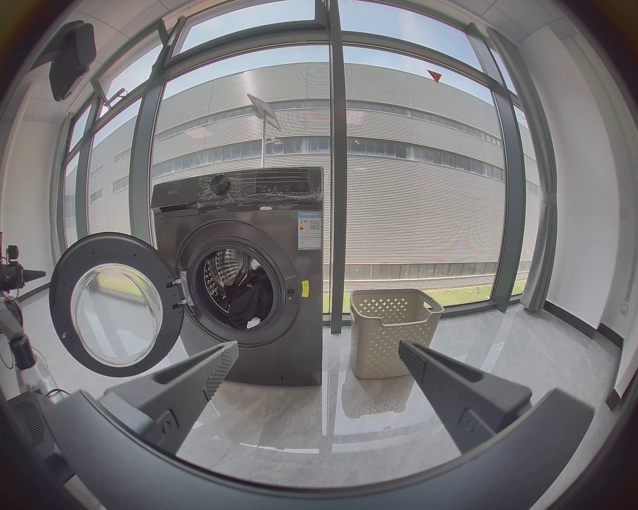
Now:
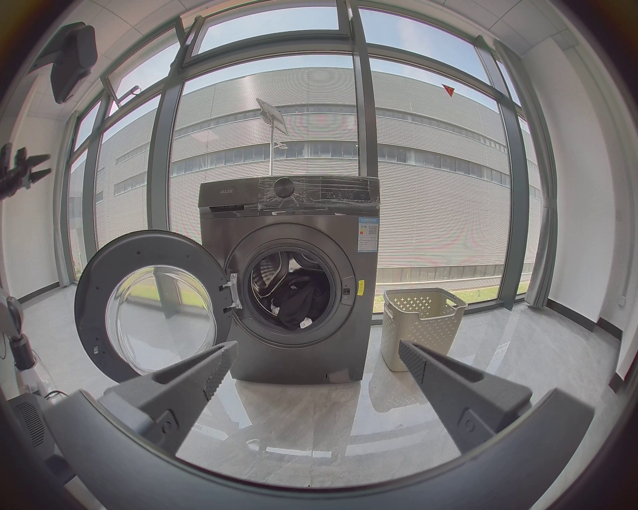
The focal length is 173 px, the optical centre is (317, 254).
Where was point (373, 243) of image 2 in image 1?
[316, 239]
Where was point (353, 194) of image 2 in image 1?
[290, 186]
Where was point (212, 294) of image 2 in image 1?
[160, 290]
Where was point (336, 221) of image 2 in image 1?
[273, 217]
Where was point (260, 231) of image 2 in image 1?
[201, 229]
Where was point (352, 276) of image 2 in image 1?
[294, 276]
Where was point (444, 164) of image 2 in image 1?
[427, 154]
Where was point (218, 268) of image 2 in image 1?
[165, 266]
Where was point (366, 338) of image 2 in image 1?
[319, 342]
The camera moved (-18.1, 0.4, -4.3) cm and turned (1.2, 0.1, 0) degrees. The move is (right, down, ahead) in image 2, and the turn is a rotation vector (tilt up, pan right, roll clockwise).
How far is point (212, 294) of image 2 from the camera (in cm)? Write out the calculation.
In image 1: (160, 290)
Lens distortion: too large to triangulate
Depth by eye: about 46.0 cm
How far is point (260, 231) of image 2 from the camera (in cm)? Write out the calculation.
In image 1: (201, 229)
Lens distortion: too large to triangulate
Depth by eye: about 51.3 cm
